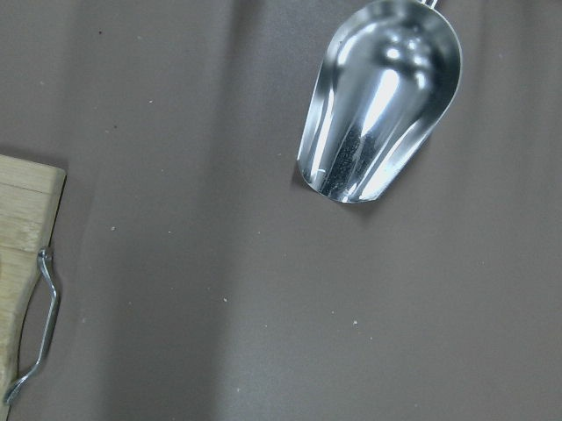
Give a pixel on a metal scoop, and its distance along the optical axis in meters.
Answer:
[378,105], 0.300 meters

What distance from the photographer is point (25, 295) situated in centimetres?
29.9

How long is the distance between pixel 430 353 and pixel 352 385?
2.63 inches

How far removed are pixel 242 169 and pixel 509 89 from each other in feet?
0.743

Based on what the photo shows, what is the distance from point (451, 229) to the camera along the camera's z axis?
0.324 m

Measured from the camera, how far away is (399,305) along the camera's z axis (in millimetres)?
321

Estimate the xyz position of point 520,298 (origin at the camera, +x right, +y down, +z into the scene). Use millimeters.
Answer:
(191, 72, 324)

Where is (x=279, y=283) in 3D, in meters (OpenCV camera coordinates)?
(-0.002, 0.059, 0.318)

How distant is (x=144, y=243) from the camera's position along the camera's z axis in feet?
1.037

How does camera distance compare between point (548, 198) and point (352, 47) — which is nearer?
point (352, 47)

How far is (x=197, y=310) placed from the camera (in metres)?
0.316

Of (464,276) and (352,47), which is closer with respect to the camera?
(352,47)

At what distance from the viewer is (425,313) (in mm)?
321

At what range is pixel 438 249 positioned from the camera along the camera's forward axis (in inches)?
12.74

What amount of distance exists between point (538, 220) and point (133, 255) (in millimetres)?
323

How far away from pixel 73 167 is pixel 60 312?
113 millimetres

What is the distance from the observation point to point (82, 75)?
0.319 m
